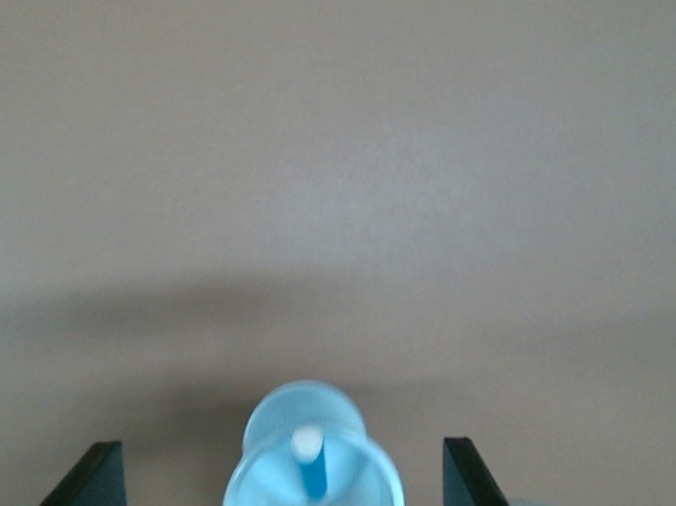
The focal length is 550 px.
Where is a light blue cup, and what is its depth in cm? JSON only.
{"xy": [314, 495], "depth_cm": 34.5}
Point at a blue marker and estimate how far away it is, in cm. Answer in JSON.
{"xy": [308, 440], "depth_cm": 26.0}
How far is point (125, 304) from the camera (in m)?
0.360
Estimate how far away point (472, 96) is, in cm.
36.6
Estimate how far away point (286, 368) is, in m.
0.365
